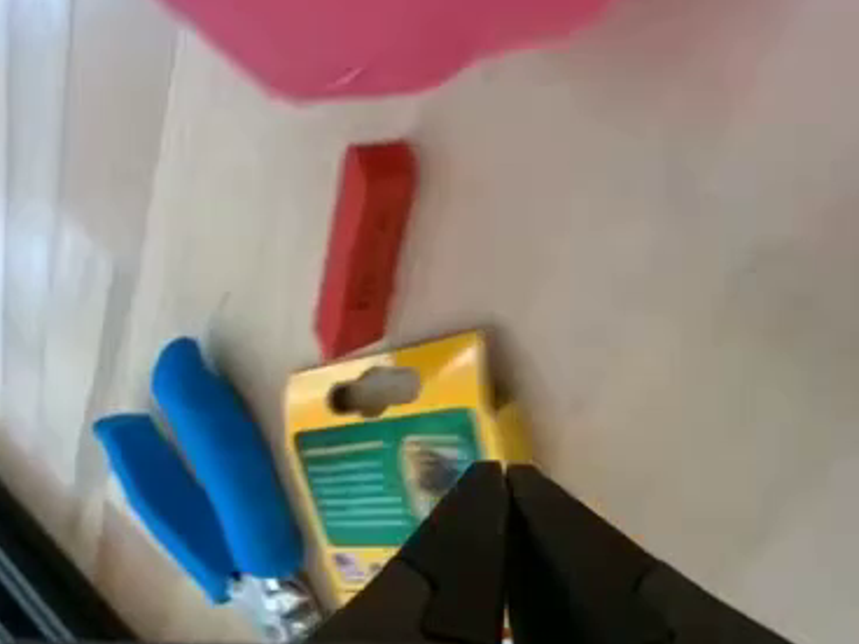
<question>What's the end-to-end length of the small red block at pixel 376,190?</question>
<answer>approx. 4.9 centimeters</answer>
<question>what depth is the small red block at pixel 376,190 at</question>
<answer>approx. 15.9 centimeters</answer>
